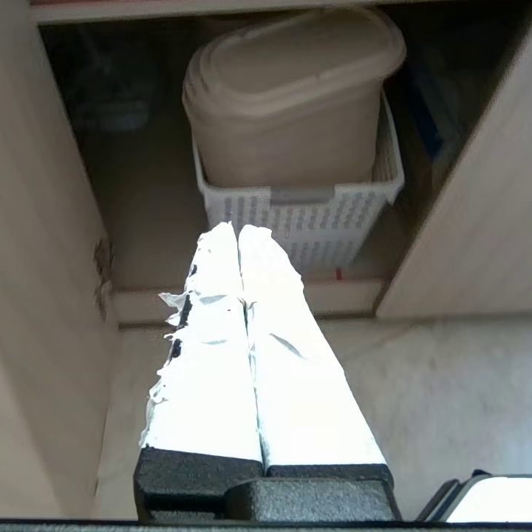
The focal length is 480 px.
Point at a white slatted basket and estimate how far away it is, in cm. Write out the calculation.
Position in the image: (318, 219)
Endpoints: (208, 217), (402, 172)
Apparent size = √((402 − 208)² + (217 − 172)²) = 199 px
Real size ≈ 25.1 cm
Depth = focal length × real size ÷ apparent size = 480 × 25.1 ÷ 199 = 60.5 cm
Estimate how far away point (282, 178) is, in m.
0.61
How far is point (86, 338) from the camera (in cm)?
59.6
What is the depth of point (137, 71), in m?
1.00
